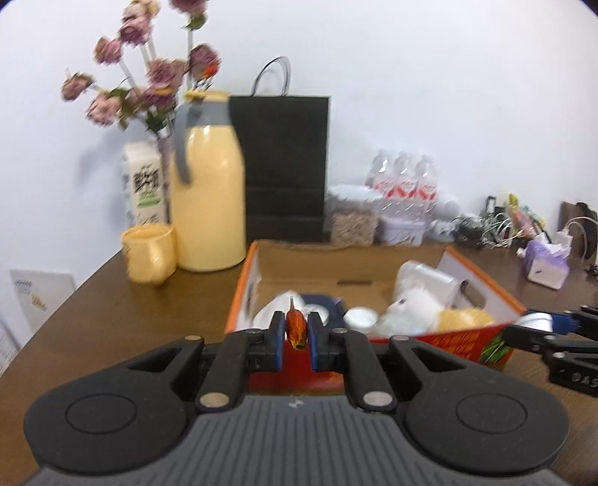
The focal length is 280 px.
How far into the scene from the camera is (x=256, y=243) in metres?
0.412

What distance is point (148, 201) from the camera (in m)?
0.503

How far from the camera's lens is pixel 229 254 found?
1.585 ft

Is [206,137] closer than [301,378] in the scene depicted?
No

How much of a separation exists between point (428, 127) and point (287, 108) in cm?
40.1

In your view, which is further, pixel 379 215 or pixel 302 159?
pixel 379 215

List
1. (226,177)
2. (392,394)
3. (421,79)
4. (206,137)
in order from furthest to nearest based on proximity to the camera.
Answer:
(421,79) → (226,177) → (206,137) → (392,394)

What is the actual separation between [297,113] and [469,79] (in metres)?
0.561

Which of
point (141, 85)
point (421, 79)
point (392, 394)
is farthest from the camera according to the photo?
point (421, 79)

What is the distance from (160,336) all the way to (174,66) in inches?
17.66

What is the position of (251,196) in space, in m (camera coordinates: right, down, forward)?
(-0.097, -0.114, 0.582)

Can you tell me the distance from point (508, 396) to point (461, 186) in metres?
0.829

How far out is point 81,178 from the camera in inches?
24.27

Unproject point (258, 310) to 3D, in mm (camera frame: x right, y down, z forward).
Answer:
(-53, 82, 370)

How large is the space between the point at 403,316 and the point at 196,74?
0.501 m

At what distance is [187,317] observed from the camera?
34.3 cm

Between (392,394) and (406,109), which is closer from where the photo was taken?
(392,394)

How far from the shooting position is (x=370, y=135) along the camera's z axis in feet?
2.140

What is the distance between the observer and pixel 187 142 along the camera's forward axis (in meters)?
0.403

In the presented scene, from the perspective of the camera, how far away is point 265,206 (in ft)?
1.933

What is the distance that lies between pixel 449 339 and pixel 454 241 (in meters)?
0.580

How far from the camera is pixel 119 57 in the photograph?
383mm

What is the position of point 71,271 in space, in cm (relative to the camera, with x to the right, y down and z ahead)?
(-76.0, 7.3, 71.3)
